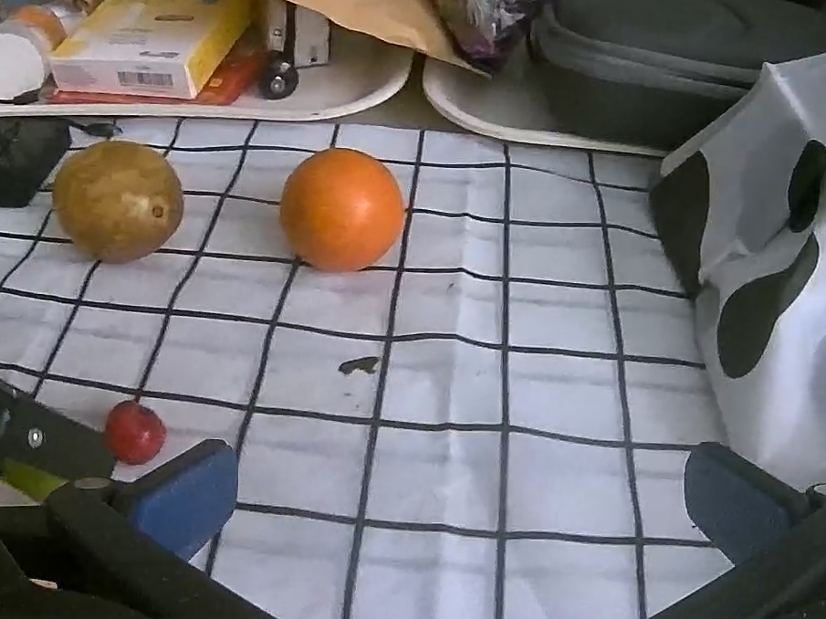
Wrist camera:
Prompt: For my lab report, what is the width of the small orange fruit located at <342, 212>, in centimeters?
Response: Roughly 5.1 cm.

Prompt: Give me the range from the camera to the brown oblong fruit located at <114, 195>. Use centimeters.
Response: Roughly 25.8 cm.

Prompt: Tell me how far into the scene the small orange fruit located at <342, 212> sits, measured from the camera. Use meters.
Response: Roughly 0.266 m.

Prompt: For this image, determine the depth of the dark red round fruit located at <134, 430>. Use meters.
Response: Roughly 0.212 m.

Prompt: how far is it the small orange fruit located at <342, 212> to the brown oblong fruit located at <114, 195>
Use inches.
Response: Roughly 3.9 in.

